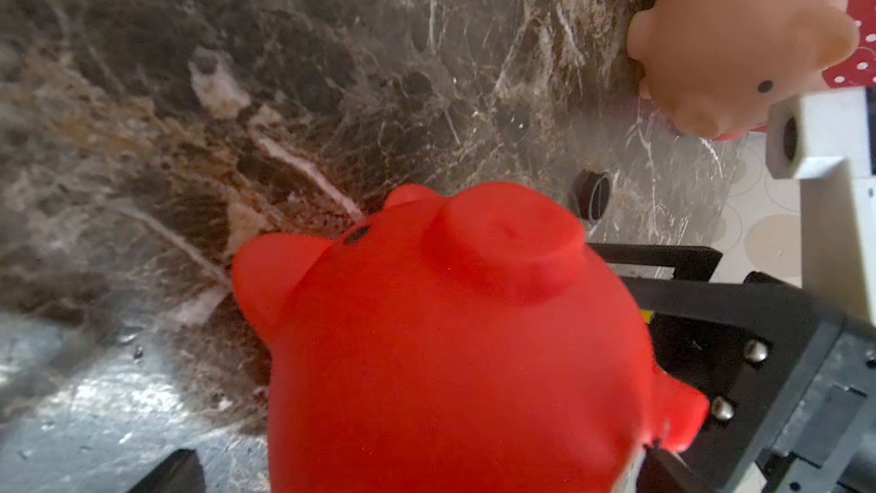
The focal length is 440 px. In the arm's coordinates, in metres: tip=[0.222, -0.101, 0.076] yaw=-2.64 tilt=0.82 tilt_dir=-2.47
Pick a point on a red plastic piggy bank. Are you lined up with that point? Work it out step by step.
Red plastic piggy bank: pixel (473, 390)
Spot straight below the gripper: (261, 342)
Offset right in the picture ≈ 0.005 m
Offset up in the picture ≈ 0.024 m, after correcting for the viewing angle (in raw pixels, the point is below the landing spot)
Picture right, in the arm's axes = (cos(yaw), sin(yaw)) = (cos(-2.64), sin(-2.64)) = (-0.877, -0.481)
Picture up, in the arm's axes = (-sin(yaw), cos(yaw)) = (0.481, -0.877)
Move = offset right · picture right + offset up · picture up = 0.005 · (-0.877, -0.481) + 0.024 · (0.481, -0.877) = (0.007, -0.023) m
Target = tip + move = (0.222, -0.101) + (0.007, -0.023) = (0.229, -0.124) m
Distance to move = √(0.007² + (-0.023)²) = 0.024 m
Lined up (within 0.02 m)? 0.024 ≥ 0.02, so no
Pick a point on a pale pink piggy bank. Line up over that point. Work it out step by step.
Pale pink piggy bank: pixel (745, 28)
Spot straight below the gripper: (261, 342)
Offset right in the picture ≈ 0.261 m
Offset up in the picture ≈ 0.095 m
Picture right, in the arm's axes = (cos(yaw), sin(yaw)) = (cos(-2.64), sin(-2.64)) = (-0.877, -0.481)
Picture up, in the arm's axes = (-sin(yaw), cos(yaw)) = (0.481, -0.877)
Move = offset right · picture right + offset up · picture up = 0.261 · (-0.877, -0.481) + 0.095 · (0.481, -0.877) = (-0.183, -0.209) m
Target = tip + move = (0.222, -0.101) + (-0.183, -0.209) = (0.039, -0.310) m
Distance to move = √((-0.183)² + (-0.209)²) = 0.278 m
Already lined up (within 0.02 m)? 0.278 ≥ 0.02, so no
